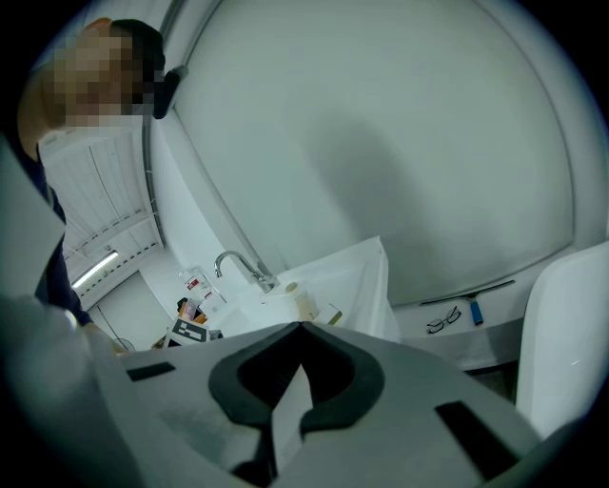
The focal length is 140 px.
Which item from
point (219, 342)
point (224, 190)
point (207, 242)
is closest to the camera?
point (219, 342)

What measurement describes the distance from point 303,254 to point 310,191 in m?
0.316

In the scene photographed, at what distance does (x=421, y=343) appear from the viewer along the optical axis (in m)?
0.347

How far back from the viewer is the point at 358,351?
0.063 metres

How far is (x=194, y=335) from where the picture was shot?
0.552 ft

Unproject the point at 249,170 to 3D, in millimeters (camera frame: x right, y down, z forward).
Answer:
(-263, -362, 636)

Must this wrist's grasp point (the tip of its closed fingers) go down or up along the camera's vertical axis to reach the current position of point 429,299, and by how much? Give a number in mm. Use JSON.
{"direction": "down", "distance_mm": 168}

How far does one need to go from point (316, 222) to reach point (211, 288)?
5.222 feet

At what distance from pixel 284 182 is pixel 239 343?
0.596 meters

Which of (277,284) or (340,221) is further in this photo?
(277,284)

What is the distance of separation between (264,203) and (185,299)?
4021 millimetres

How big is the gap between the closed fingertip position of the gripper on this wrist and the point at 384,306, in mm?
220

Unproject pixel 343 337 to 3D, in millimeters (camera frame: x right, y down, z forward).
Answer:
(24, 57, 77)

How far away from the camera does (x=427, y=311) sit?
41.5 centimetres

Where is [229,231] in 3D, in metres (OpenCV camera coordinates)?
(-0.466, -0.082, 0.850)

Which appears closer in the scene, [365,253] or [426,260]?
[365,253]

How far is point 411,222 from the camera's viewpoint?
396 millimetres

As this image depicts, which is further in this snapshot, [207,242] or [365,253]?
[207,242]

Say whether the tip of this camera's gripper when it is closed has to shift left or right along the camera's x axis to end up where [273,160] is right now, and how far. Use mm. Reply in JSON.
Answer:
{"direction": "left", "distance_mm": 118}

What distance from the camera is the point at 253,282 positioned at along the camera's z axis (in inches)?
32.90

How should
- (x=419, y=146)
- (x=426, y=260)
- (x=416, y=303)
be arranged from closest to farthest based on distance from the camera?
(x=419, y=146)
(x=426, y=260)
(x=416, y=303)

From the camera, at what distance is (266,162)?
566 mm

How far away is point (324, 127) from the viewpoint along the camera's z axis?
0.393 meters

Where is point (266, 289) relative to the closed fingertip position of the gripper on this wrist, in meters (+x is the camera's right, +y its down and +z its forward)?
(-0.160, 0.154, 0.525)

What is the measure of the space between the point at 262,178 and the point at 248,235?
0.399 metres

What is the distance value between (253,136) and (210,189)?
505mm

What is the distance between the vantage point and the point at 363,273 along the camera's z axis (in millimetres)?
342
